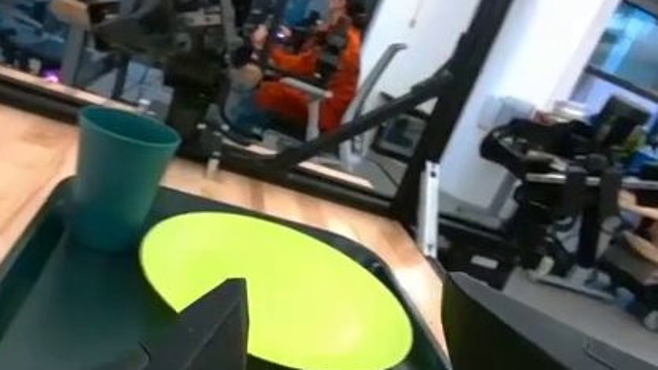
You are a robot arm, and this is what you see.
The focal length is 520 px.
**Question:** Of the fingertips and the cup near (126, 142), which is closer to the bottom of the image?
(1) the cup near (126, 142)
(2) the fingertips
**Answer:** 2

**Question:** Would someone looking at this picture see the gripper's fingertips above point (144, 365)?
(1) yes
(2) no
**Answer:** 1

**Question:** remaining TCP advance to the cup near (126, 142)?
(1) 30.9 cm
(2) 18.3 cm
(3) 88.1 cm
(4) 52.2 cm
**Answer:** 1

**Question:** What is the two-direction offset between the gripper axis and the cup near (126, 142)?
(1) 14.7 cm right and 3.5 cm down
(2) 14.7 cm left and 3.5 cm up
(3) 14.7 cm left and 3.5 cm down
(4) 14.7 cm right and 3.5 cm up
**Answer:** 3

